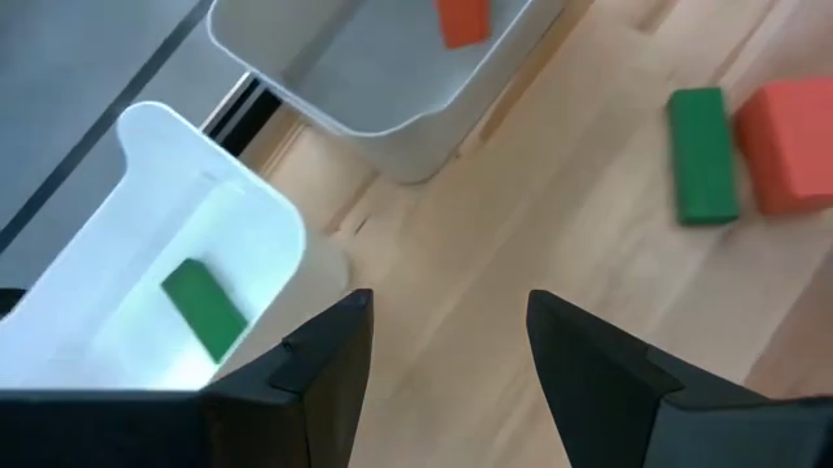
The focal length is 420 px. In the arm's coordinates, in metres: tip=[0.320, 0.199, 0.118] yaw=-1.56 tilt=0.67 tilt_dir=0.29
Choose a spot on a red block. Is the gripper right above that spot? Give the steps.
Red block: at (785, 116)
Spot straight below the gripper: (489, 338)
Offset right in the picture ≈ 0.147 m
Offset up in the picture ≈ 0.099 m
Picture right, in the arm's axes = (cos(yaw), sin(yaw)) = (cos(-1.56), sin(-1.56)) = (0.011, -1.000)
Picture up, in the arm's axes = (-sin(yaw), cos(yaw)) = (1.000, 0.011)
Move = offset right * picture right + offset up * picture up = 0.147 * (0.011, -1.000) + 0.099 * (1.000, 0.011) = (0.101, -0.146) m
New position = tip + move = (0.320, 0.199) + (0.101, -0.146) = (0.421, 0.053) m
Length of the move = sqrt(0.101^2 + (-0.146)^2) = 0.178 m
Lined up (within 0.02 m)? 0.178 >= 0.02, so no
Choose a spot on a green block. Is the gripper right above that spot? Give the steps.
Green block: at (700, 131)
Spot straight below the gripper: (489, 338)
Offset right in the picture ≈ 0.117 m
Offset up in the picture ≈ 0.104 m
Picture right, in the arm's axes = (cos(yaw), sin(yaw)) = (cos(-1.56), sin(-1.56)) = (0.011, -1.000)
Picture up, in the arm's axes = (-sin(yaw), cos(yaw)) = (1.000, 0.011)
Move = offset right * picture right + offset up * picture up = 0.117 * (0.011, -1.000) + 0.104 * (1.000, 0.011) = (0.105, -0.116) m
New position = tip + move = (0.320, 0.199) + (0.105, -0.116) = (0.425, 0.083) m
Length of the move = sqrt(0.105^2 + (-0.116)^2) = 0.156 m
Lined up (within 0.02 m)? 0.156 >= 0.02, so no
